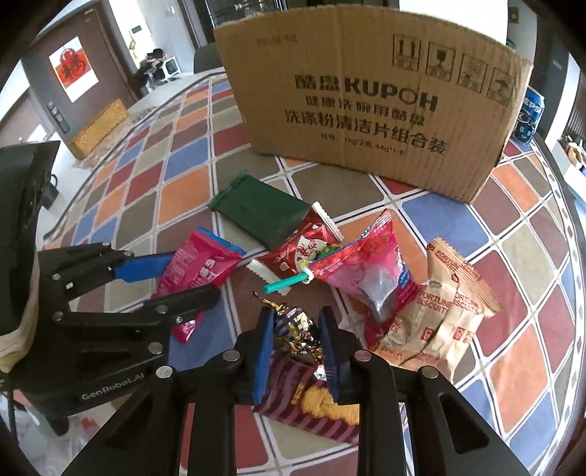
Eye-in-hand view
<question>I'm wondering how far the spot at (x=448, y=103) is from the spot at (x=279, y=119). In m, please. Reply in plain English.</question>
<answer>About 0.139 meters, straight-line.</answer>
<question>Where along the depth axis is the spot at (x=152, y=128), counting from the camera (m)? Reply in plain English.</question>
<answer>Somewhere near 0.376 meters.</answer>
<question>how far apart the spot at (x=152, y=128) and the spot at (x=225, y=364)
In m, please. Reply in plain English.</question>
<answer>They're about 0.532 meters apart.</answer>
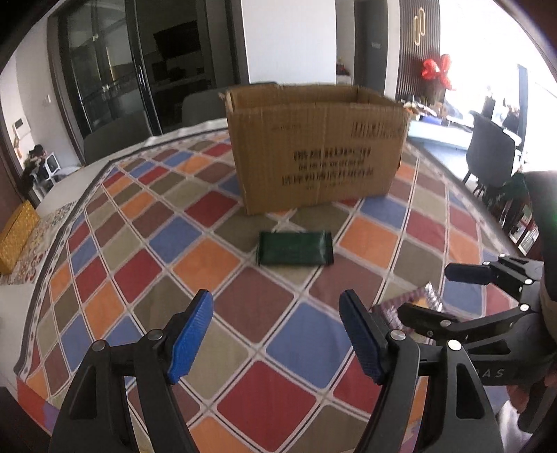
<question>I'm wondering how far the spot at (x=231, y=271) is from the spot at (x=197, y=333). In m, please. Reply in plain English.</question>
<answer>About 0.151 meters, straight-line.</answer>
<question>Where along the depth axis is the spot at (x=231, y=271), counting from the camera (m)? Reply in plain English.</question>
<answer>Somewhere near 0.242 meters.</answer>
<question>how far apart the spot at (x=256, y=163) and the spot at (x=112, y=337)
In m, please. Reply in plain English.</question>
<answer>They're about 0.279 meters apart.</answer>
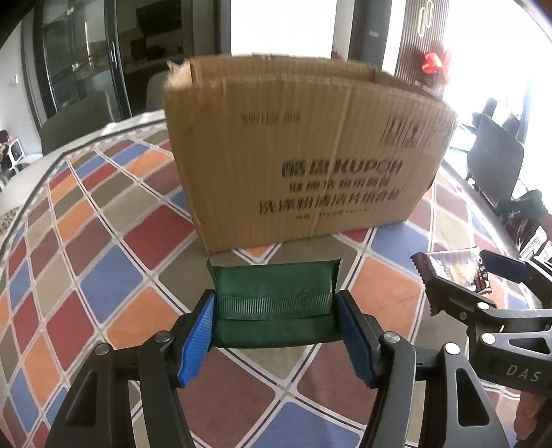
<question>I'm wondering how far the spot at (x=347, y=415) is from the spot at (x=128, y=149). In m, please. Reply in plain English.</question>
<answer>About 0.517 meters, straight-line.</answer>
<question>Where along the depth axis is the spot at (x=361, y=182), counting from the camera (m)? Reply in plain English.</question>
<answer>Somewhere near 0.169 meters.</answer>
<question>how far apart the spot at (x=361, y=182) and the spot at (x=95, y=269)
In m, please. Reply in plain English.</question>
<answer>They're about 0.279 meters apart.</answer>
